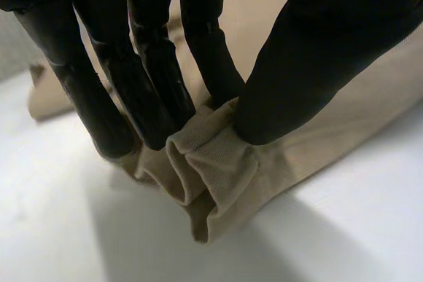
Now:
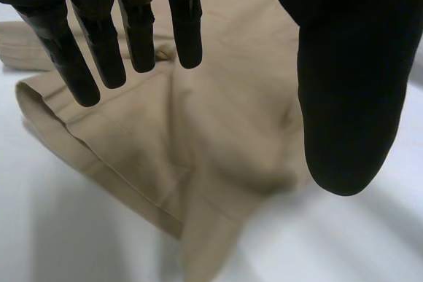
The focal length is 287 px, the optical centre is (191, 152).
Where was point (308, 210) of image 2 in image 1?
out of view
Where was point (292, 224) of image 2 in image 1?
out of view
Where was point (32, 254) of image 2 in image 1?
out of view
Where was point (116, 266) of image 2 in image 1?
out of view
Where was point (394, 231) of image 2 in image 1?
out of view
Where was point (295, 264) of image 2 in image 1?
out of view
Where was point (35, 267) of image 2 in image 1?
out of view
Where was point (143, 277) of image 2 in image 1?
out of view
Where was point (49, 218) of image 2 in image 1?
out of view
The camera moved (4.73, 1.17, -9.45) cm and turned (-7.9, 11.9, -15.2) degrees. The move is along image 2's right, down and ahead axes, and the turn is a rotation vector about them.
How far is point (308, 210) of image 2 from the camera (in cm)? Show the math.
Same point in image 1: out of view, so can't triangulate
Estimated depth: about 32.6 cm
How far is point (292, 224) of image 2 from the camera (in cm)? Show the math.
Same point in image 1: out of view, so can't triangulate
Estimated depth: about 31.3 cm
